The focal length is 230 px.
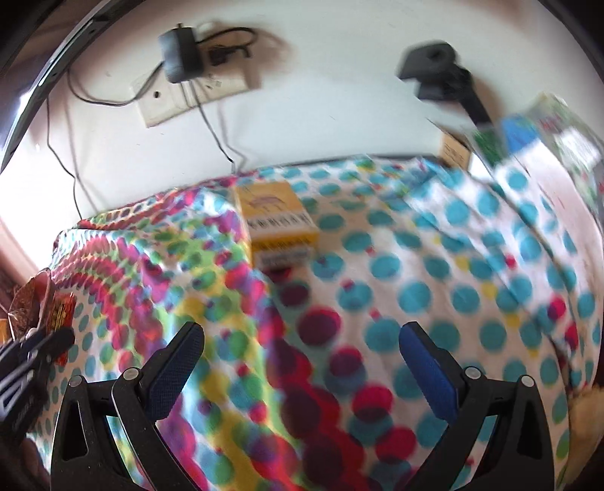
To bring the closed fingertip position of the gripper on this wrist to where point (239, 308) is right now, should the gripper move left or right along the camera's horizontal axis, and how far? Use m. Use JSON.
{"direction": "left", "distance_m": 0.046}

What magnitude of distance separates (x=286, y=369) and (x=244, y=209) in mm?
116

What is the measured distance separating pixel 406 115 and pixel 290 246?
0.815 ft

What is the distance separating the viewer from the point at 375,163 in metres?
0.266

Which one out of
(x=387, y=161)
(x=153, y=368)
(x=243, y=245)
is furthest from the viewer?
(x=387, y=161)

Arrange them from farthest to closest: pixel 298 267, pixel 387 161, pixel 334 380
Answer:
1. pixel 387 161
2. pixel 298 267
3. pixel 334 380

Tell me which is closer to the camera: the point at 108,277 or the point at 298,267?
the point at 298,267

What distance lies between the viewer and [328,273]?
170 mm

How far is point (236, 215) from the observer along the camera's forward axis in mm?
225

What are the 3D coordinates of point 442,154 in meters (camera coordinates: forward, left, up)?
(0.273, -0.207, 0.150)

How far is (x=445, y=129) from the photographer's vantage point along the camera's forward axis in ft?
0.815

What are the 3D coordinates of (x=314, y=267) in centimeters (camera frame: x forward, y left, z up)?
(17.7, -1.0, -0.9)

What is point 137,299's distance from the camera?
18.6cm

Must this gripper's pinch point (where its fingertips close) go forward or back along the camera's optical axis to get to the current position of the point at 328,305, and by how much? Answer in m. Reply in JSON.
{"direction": "forward", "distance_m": 0.023}

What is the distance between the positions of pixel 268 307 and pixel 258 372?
0.043 m

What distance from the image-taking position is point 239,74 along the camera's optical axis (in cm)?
21.0

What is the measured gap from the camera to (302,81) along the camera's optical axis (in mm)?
225

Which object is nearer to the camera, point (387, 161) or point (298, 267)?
point (298, 267)

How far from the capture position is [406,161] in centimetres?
26.7

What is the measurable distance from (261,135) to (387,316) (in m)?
0.271

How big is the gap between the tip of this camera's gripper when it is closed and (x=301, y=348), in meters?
0.021

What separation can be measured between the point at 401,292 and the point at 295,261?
0.268ft

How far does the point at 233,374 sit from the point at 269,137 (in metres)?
0.282

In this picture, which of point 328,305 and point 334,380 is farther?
point 328,305

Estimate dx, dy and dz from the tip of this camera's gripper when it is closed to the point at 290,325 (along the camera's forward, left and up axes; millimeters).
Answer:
(18, 8, -9)

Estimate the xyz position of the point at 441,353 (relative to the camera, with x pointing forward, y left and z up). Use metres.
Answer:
(0.074, -0.055, -0.038)

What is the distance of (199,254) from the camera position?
8.35 inches
